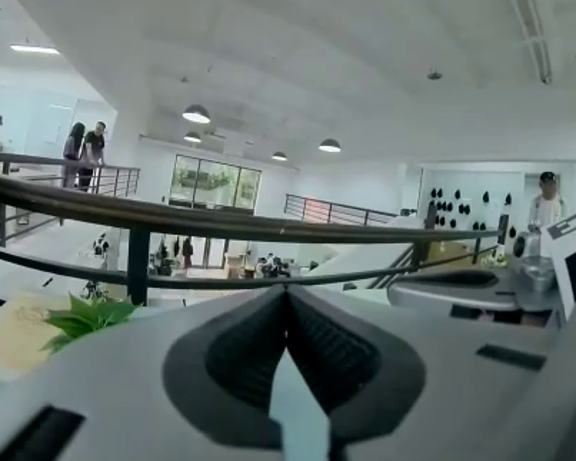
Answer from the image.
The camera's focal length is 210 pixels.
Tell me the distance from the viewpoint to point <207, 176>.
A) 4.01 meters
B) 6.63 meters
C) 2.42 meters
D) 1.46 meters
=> B
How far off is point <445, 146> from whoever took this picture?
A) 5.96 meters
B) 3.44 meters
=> B
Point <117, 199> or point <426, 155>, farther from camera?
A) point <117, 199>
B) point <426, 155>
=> B
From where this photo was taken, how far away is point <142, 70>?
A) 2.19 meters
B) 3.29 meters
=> B
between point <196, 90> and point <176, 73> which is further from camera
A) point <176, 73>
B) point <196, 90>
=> B
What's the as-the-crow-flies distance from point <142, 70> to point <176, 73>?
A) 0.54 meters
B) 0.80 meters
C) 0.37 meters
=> B
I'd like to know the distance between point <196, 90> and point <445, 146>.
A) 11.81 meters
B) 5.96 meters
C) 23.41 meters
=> B
